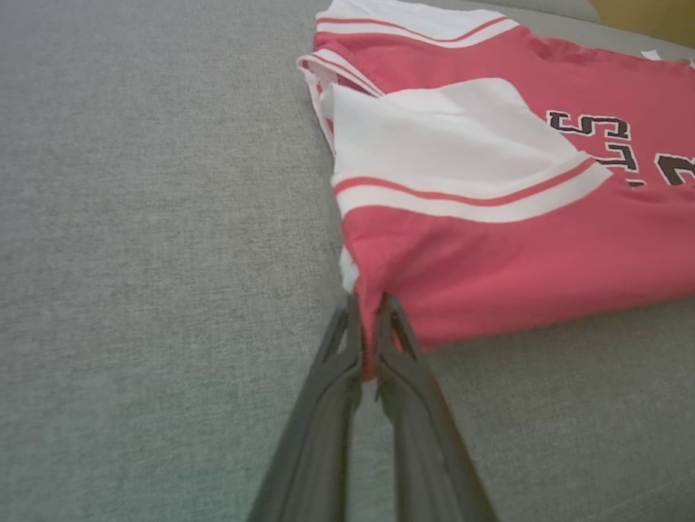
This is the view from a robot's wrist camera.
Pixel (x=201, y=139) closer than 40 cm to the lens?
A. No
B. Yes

B. Yes

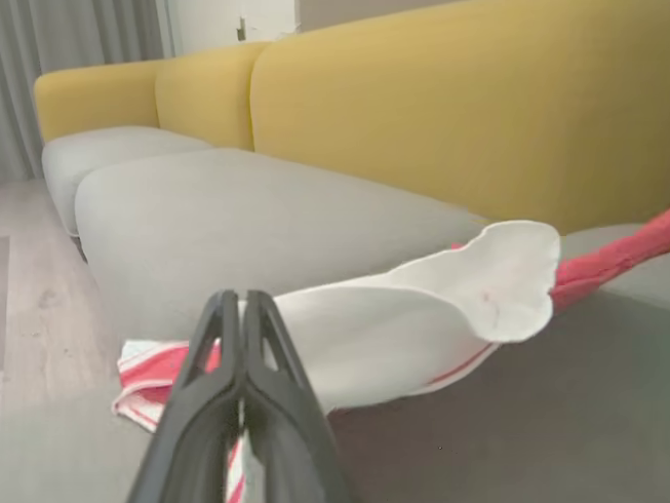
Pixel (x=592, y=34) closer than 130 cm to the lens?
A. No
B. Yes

B. Yes

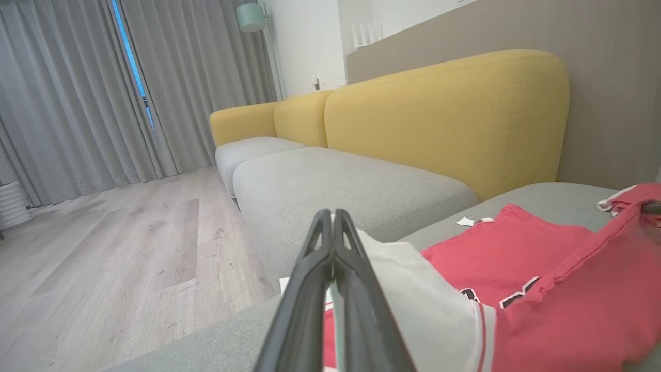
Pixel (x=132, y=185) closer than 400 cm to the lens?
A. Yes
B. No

A. Yes

